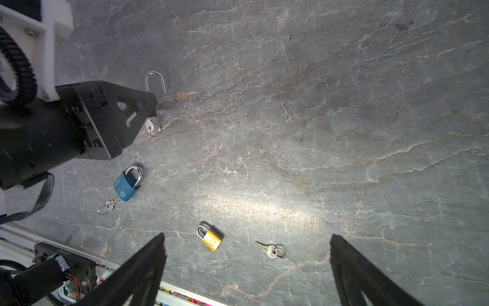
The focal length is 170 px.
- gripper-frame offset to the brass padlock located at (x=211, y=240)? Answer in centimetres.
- You'd move 5.0 centimetres to the left, 13.9 centimetres down and 10.5 centimetres forward.
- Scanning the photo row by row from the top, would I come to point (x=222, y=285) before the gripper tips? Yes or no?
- No.
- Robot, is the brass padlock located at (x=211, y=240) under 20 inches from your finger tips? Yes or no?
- yes
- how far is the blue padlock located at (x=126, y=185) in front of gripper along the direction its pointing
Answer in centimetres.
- 17.2 centimetres from the fingertips.
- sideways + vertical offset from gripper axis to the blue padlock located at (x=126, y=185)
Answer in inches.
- To center the blue padlock located at (x=126, y=185) on the tool axis, the gripper moves 7.9 inches to the left and 3.8 inches down.
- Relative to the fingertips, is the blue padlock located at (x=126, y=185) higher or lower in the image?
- In the image, the blue padlock located at (x=126, y=185) appears higher than the fingertips.
